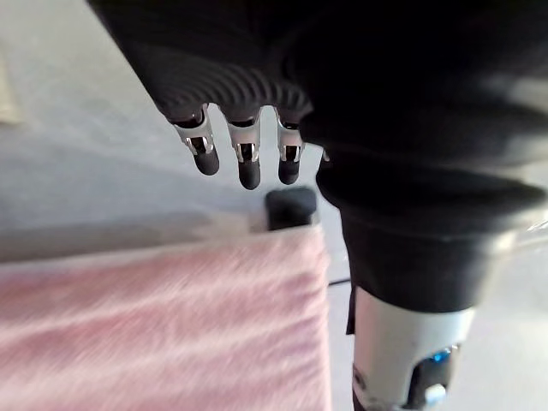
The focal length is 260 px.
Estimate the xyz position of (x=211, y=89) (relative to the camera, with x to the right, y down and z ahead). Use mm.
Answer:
(-21, -38, 78)

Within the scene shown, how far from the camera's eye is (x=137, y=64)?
0.237ft

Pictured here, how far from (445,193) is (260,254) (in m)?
0.174

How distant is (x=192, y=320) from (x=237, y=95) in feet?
0.630

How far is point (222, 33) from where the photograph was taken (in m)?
0.058

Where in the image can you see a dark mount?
(291,208)

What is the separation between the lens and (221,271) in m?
0.210

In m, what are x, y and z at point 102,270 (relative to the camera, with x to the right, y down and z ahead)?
(-0.127, 0.039, 0.186)

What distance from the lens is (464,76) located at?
0.047m

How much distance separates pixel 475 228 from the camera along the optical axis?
55 millimetres

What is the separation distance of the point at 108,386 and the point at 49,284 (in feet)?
0.305

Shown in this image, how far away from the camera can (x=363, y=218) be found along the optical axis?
0.065 meters

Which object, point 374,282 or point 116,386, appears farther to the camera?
point 116,386

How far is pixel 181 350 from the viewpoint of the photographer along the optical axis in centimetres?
21.5

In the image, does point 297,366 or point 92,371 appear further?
point 297,366

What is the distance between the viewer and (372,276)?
7.1cm

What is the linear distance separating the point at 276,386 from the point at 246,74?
0.267 m
